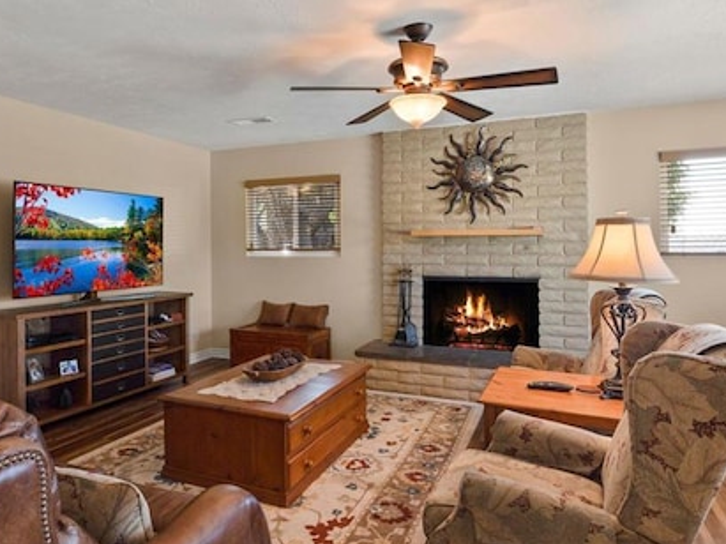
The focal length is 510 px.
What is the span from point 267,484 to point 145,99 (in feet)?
9.57

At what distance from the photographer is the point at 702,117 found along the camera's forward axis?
4316mm

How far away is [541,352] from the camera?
348cm

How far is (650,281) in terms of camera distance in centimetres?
241

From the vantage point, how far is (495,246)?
4.83m

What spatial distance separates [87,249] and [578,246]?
13.6 feet

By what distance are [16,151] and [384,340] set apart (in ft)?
11.9

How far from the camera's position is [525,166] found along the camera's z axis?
4694 mm

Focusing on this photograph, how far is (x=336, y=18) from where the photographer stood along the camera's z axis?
248 centimetres

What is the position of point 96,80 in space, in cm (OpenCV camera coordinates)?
(-181, -130, 327)

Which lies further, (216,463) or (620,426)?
(216,463)

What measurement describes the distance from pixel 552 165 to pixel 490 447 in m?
3.10

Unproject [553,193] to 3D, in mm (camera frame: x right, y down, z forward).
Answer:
(1640, -695, 4636)

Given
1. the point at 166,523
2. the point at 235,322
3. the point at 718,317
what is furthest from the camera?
the point at 235,322

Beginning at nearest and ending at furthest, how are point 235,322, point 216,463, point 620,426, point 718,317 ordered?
point 620,426 → point 216,463 → point 718,317 → point 235,322

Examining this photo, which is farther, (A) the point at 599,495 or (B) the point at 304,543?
(B) the point at 304,543

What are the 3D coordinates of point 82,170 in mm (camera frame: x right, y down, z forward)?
(-2477, -895, 4255)

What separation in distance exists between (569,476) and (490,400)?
507 mm

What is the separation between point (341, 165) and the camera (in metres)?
5.33

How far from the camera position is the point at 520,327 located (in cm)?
490

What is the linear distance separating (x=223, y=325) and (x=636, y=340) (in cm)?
468

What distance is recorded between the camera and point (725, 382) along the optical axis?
56.1 inches

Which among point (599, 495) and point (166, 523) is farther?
point (599, 495)
